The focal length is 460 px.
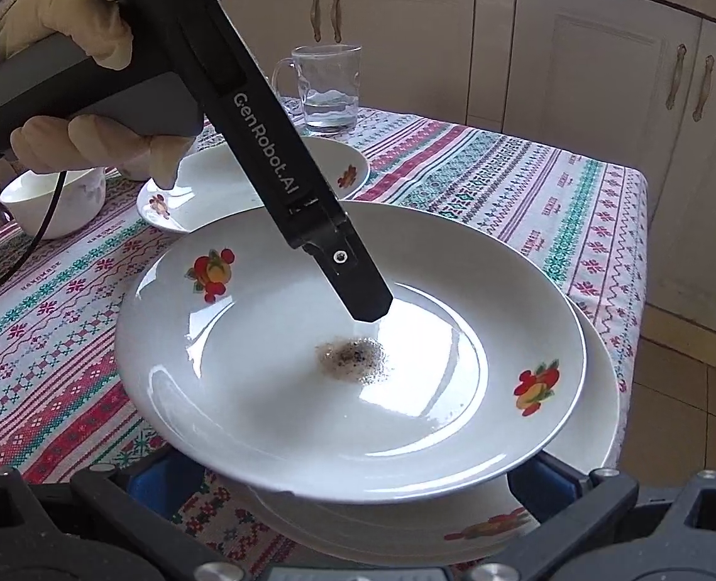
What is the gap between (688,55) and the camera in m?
0.656

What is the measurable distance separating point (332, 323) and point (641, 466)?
2.837ft

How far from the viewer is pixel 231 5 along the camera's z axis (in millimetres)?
1135

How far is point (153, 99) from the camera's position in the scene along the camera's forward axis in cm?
16.4

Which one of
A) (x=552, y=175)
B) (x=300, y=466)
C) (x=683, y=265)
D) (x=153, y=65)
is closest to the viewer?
(x=300, y=466)

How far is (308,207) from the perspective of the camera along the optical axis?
0.480 ft

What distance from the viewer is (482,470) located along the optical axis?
0.111 metres

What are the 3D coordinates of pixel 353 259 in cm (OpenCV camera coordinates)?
(-0.1, -1.0, 15.3)

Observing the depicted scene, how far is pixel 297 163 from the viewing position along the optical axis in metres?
0.141

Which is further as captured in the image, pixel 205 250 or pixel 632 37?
pixel 632 37

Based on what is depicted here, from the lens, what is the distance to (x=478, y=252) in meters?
0.193

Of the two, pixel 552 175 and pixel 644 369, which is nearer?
pixel 552 175

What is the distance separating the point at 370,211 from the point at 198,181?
0.240m

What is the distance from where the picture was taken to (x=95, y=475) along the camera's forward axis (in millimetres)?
79

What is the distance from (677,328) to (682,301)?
76 millimetres

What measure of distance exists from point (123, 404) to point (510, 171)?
0.389m

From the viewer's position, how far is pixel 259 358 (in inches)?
6.57

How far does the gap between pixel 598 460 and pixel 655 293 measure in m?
1.035

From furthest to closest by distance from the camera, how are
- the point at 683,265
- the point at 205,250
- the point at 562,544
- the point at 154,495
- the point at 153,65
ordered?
the point at 683,265
the point at 205,250
the point at 153,65
the point at 154,495
the point at 562,544

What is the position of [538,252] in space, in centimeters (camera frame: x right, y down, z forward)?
(12.7, -2.9, 31.5)

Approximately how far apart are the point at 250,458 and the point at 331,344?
62 millimetres

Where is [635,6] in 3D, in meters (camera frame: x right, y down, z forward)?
(0.529, -0.564, 0.663)

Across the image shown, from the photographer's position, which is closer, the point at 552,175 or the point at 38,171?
the point at 38,171
